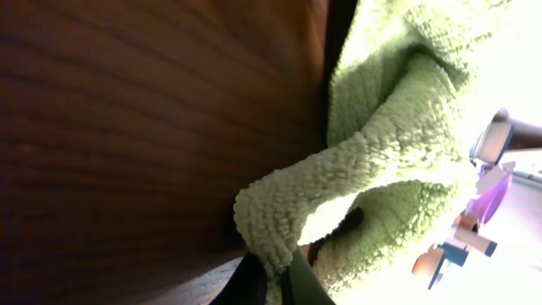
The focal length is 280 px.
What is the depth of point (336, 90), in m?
0.10
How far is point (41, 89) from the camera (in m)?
0.04
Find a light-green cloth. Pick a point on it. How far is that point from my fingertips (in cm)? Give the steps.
Where the fingertips would meet: at (270, 250), depth ~ 9.5 cm
Light-green cloth: at (412, 109), depth ~ 9.3 cm
Ahead = object depth - fingertip depth = 9.3 - 9.5 = -0.2 cm
Right of the fingertips ~ 4.8 cm
Down from the fingertips ~ -4.8 cm
Distance = sqrt(ahead**2 + right**2 + down**2) = sqrt((-0.2)**2 + 4.8**2 + (-4.8)**2) = 6.8 cm
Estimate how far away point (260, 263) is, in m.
0.07
